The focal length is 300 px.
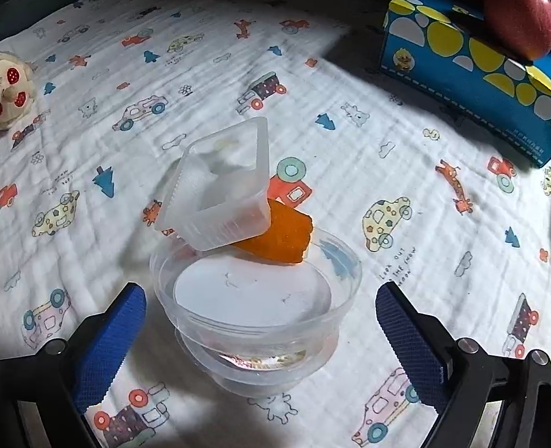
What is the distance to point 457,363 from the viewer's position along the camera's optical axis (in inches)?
2.61

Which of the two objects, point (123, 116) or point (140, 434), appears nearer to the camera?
point (140, 434)

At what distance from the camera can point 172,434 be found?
0.406 feet

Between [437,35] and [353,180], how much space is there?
0.160 meters

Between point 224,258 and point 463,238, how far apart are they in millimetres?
166

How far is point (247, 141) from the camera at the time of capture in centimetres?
21.3

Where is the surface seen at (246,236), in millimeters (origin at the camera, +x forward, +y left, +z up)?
(142, 14, -6)

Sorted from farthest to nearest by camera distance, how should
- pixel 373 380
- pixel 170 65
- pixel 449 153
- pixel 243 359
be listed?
pixel 170 65
pixel 449 153
pixel 373 380
pixel 243 359

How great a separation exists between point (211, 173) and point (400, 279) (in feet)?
0.467

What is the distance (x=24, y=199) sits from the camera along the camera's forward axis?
0.178 m

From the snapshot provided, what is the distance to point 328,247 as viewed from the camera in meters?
0.180

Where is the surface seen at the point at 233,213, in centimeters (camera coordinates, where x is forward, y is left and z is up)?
(13.4, 1.9, 0.5)

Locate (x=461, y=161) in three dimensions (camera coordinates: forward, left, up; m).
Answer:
(0.217, -0.163, 0.051)

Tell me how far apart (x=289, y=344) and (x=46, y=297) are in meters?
0.162

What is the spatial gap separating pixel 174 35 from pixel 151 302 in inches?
12.04

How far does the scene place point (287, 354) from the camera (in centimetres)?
10.4

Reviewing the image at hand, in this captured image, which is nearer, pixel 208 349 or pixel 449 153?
pixel 208 349

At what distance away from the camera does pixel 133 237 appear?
175mm

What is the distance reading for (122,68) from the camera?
0.256m

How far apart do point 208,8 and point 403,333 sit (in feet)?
1.426

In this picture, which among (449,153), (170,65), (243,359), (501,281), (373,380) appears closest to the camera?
(243,359)

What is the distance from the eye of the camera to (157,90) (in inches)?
9.39

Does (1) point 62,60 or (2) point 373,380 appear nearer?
(2) point 373,380
